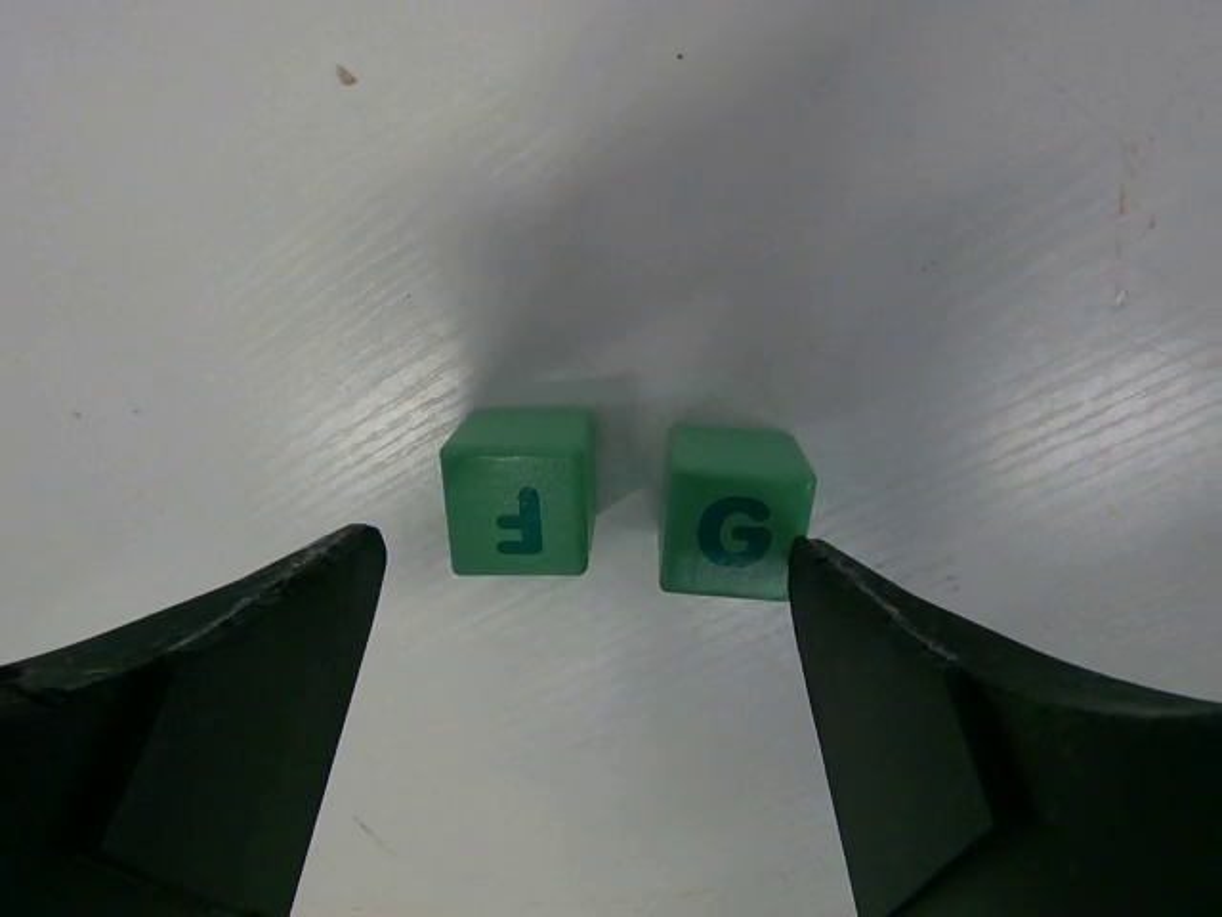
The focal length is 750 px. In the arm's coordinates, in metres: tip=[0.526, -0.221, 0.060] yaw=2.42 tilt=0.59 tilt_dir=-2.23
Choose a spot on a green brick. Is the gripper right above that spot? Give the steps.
Green brick: pixel (739, 486)
Where the gripper would land: (583, 537)
Gap right in the image ≈ 0.031 m
Gap up in the image ≈ 0.011 m
Image right, in the arm's axes = (cos(yaw), sin(yaw)) = (cos(2.42), sin(2.42)) = (-0.751, 0.661)
Image up, in the arm's axes = (-sin(yaw), cos(yaw)) = (-0.661, -0.751)
Move = gap right · image right + gap up · image up = 0.031 · (-0.751, 0.661) + 0.011 · (-0.661, -0.751) = (-0.031, 0.012) m
Goal = tip + move = (0.526, -0.221) + (-0.031, 0.012) = (0.495, -0.209) m
Length of the move = √((-0.031)² + 0.012²) = 0.033 m
Lined up (within 0.02 m)? 0.033 ≥ 0.02, so no
